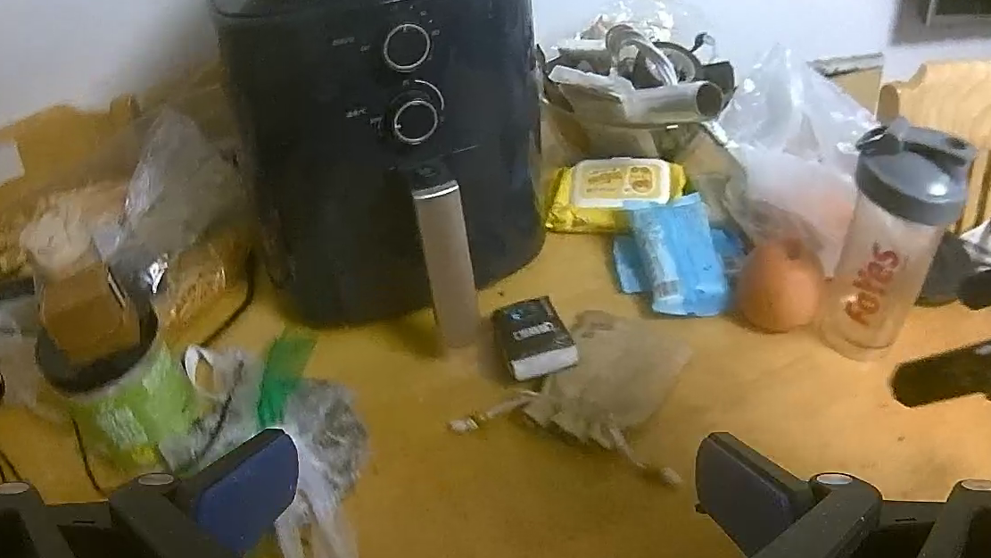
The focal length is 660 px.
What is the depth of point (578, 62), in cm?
67.5
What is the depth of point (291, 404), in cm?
43.9
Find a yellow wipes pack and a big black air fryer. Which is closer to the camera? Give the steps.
Yellow wipes pack: pixel (594, 192), depth ~ 61.5 cm
Big black air fryer: pixel (381, 84), depth ~ 40.6 cm
Comparison: 40.6 < 61.5
Answer: big black air fryer
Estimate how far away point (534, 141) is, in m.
0.521
